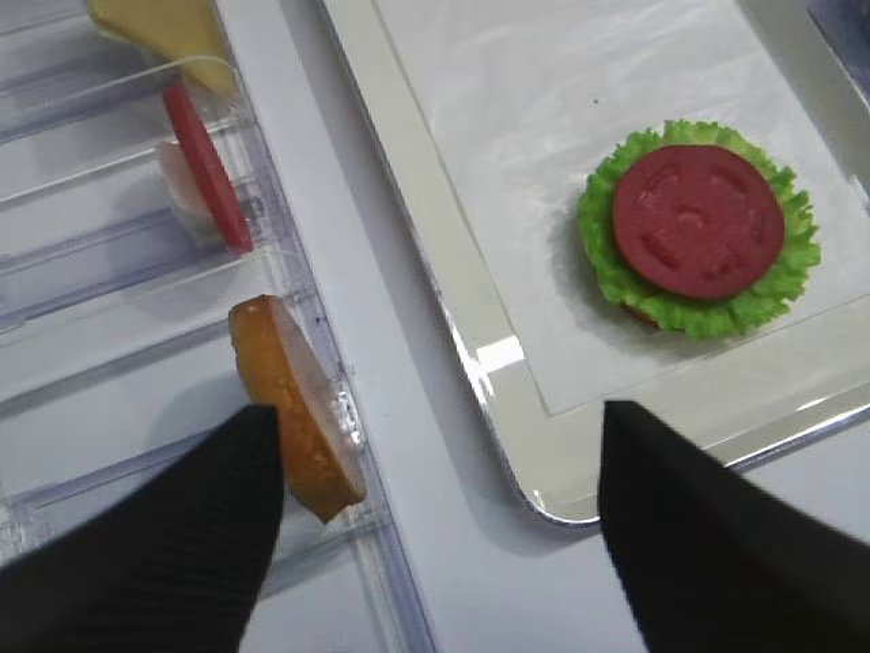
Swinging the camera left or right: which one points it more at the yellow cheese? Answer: Left.
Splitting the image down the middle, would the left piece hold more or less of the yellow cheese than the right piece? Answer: More.
